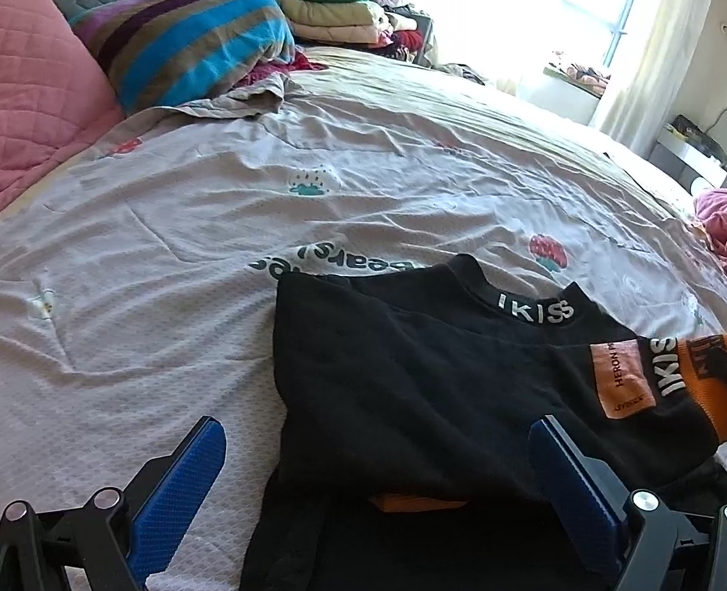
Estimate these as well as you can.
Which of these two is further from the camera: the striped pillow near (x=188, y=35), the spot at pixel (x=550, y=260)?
The striped pillow near (x=188, y=35)
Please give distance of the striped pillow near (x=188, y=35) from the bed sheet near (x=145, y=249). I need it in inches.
19.2 in
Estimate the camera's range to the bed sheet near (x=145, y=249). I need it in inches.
11.0 in
